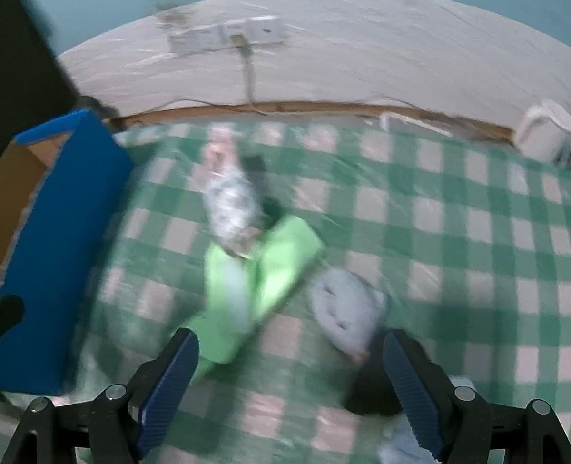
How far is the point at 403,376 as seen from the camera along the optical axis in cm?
8.5

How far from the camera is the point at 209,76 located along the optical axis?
832 millimetres

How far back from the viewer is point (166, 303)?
0.253 m

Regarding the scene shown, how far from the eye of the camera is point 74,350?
0.795 feet

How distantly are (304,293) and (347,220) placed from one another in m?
0.083

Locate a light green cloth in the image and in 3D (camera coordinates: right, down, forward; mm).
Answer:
(256, 283), at (-25, 44, 250)

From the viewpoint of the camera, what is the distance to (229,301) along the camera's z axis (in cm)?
24.4

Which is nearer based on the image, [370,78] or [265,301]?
[265,301]

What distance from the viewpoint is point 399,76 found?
2.362ft

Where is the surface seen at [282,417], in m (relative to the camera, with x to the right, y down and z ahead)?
(-0.003, 0.148, 0.202)

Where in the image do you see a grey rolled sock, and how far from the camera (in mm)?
(347,311), 203 mm

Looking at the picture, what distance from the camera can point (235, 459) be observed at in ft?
0.600

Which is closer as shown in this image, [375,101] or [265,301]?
[265,301]

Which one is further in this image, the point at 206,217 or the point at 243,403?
the point at 206,217

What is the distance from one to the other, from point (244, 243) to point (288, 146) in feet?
0.440

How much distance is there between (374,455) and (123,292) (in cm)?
27.1

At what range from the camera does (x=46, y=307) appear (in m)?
0.218

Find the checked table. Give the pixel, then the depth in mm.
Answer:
[470, 235], 258 mm

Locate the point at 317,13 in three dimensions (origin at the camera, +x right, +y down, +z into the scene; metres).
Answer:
(0.078, -0.565, 0.597)

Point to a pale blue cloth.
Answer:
[404, 454]

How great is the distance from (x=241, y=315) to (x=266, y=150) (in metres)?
0.181
